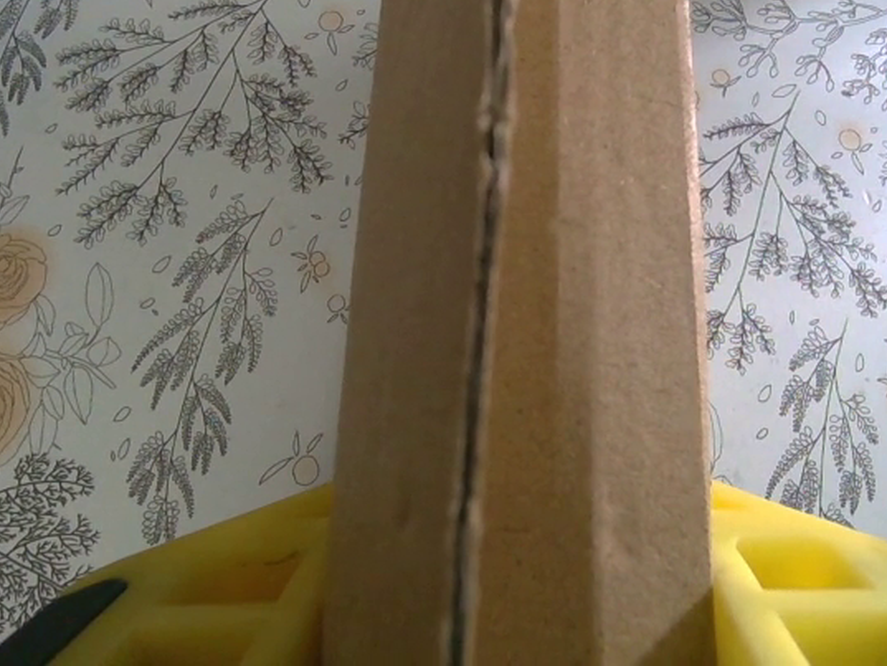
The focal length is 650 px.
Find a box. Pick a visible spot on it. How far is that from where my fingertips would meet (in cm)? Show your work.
Where the fingertips would meet: at (516, 506), depth ≈ 9.4 cm
Box: at (522, 483), depth ≈ 6.1 cm
Forward = object depth − fingertip depth = 6.1 − 9.4 = -3.3 cm
Right of the fingertips ≈ 0.0 cm
Down from the fingertips ≈ -1.4 cm
Straight-line distance = √(forward² + right² + down²) = √((-3.3)² + 0.0² + (-1.4)²) = 3.6 cm
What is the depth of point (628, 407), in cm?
6.5
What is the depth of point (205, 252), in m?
0.21
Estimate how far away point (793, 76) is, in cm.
25.2
